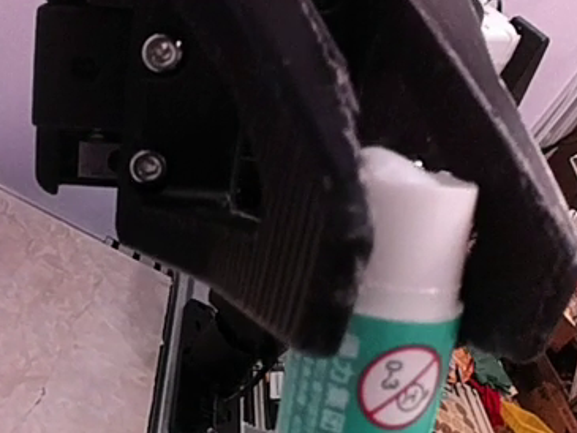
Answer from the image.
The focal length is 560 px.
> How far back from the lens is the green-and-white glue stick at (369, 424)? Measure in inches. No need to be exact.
I'd say 2 in.
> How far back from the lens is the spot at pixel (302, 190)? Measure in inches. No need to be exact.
I'd say 2 in.
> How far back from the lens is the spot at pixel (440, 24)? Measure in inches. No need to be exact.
I'd say 3 in.
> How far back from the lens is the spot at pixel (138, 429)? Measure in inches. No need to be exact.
I'd say 17 in.
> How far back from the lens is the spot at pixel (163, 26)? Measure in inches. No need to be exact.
I'd say 3 in.
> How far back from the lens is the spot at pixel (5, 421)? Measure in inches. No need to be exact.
I'd say 14 in.
